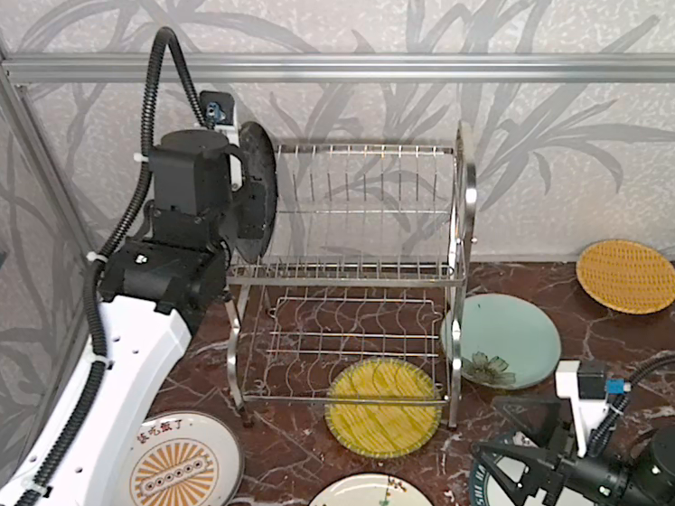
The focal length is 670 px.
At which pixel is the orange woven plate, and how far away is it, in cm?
(630, 279), 121.3 cm
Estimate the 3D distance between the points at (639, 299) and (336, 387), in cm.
56.3
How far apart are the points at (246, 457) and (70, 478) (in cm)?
54.5
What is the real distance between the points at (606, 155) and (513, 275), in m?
0.260
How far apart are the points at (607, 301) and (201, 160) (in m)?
0.833
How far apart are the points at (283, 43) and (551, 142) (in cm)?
45.8
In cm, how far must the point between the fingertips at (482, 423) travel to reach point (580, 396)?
11.8
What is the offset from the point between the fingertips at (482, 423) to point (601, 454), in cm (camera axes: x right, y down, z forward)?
11.4, 2.5, -5.1
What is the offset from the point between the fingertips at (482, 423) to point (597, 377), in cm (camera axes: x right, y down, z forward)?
9.9, -5.8, -8.4
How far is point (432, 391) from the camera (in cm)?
104.1
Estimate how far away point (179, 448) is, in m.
0.997
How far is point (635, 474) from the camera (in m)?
0.647
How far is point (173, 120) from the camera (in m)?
1.059
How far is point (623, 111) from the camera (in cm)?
106.3
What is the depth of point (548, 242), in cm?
127.5
